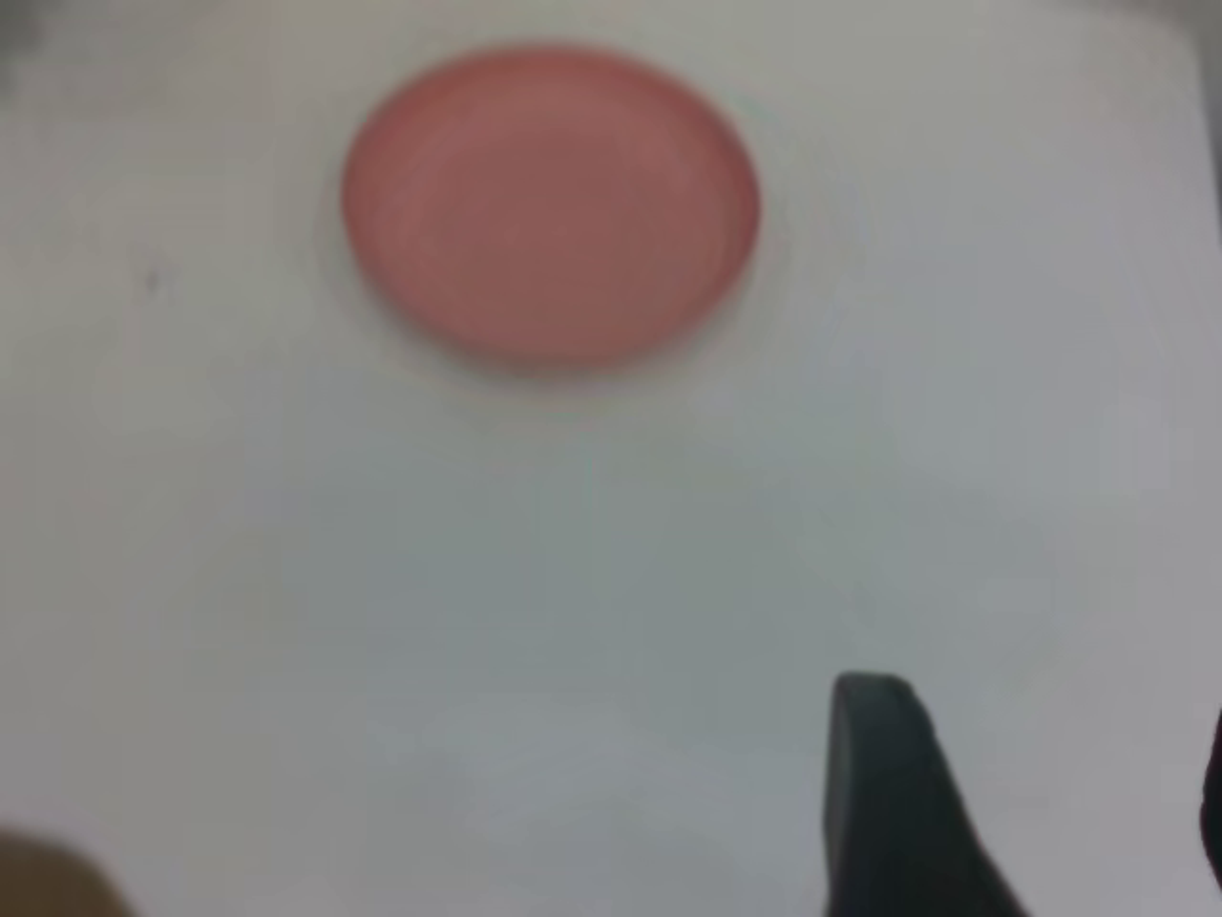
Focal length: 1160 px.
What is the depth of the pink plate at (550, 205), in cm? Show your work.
Real span ~ 20.5 cm
Edge pixels: (342, 208), (758, 208)
Span in the image = 758 - 342 = 416 px
Distance = focal length * real span / span in the image = 1160 * 20.5 / 416 = 57.2 cm
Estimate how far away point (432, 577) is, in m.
0.48
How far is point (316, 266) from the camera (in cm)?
55.6
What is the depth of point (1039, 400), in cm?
54.1
